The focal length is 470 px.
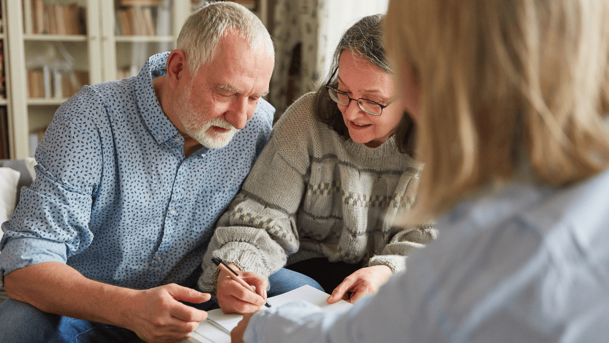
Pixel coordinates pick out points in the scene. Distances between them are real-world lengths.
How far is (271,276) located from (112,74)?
99.0 inches

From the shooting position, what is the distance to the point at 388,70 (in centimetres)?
134

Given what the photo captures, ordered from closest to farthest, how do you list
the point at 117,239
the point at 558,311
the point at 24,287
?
the point at 558,311 < the point at 24,287 < the point at 117,239

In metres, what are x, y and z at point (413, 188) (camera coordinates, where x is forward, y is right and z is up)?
(1.45, 0.33, -0.05)

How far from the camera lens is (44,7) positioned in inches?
124

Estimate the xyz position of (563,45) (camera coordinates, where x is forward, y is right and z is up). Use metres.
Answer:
(0.49, 0.27, 0.13)

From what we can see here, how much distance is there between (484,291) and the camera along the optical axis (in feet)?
1.60

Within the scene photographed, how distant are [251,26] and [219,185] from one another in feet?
1.59

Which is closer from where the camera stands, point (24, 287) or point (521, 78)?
point (521, 78)

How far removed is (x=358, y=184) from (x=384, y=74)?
1.17ft

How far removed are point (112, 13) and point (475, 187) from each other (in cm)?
330

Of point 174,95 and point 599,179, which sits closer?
point 599,179

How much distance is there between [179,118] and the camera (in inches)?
53.2

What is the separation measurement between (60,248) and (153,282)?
337 millimetres

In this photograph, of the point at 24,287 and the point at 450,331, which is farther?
the point at 24,287

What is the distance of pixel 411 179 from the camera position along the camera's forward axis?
4.77ft

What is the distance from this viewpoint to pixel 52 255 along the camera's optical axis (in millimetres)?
1146

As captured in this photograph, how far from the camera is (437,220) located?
582 mm

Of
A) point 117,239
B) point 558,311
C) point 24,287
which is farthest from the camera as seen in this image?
point 117,239

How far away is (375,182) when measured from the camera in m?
1.53

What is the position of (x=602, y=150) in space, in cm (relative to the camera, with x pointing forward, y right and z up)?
(50, 31, 2)

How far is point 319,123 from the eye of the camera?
1.54m

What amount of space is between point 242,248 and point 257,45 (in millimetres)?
559
